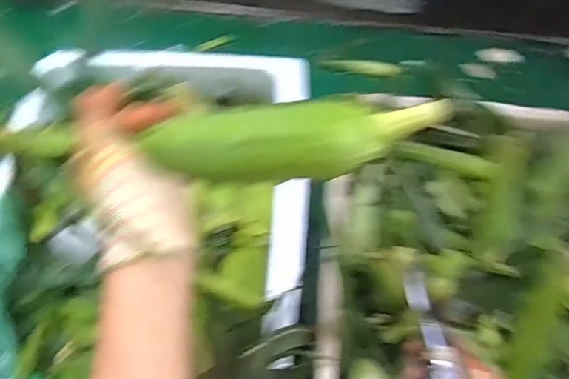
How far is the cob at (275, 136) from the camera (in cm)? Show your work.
Opposite edges: (140, 134), (447, 120)
True span: about 22.1 cm
Span in pixels = sqrt((447 - 140)^2 + (134 - 120)^2) = 307 px
Focal length: about 440 px
Depth = focal length * true span / span in pixels = 440 * 22.1 / 307 = 31.7 cm
